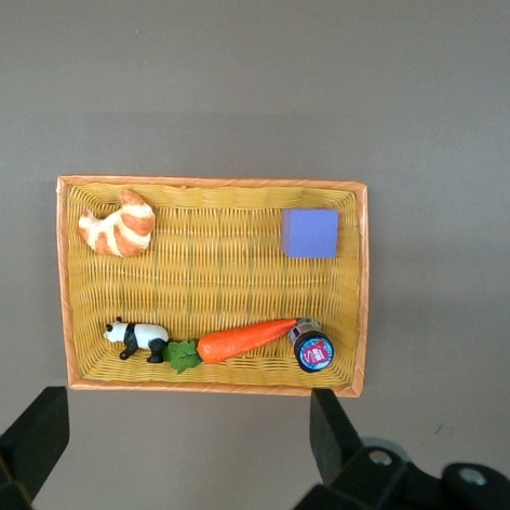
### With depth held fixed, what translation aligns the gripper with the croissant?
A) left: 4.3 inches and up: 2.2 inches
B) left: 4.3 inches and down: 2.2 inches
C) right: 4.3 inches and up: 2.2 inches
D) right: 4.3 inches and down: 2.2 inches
A

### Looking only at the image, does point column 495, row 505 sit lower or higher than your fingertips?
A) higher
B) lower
B

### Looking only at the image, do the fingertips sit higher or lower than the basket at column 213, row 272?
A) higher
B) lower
B

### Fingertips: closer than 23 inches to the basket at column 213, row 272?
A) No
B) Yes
B

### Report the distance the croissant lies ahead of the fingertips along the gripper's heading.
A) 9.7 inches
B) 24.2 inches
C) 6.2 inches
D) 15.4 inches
D

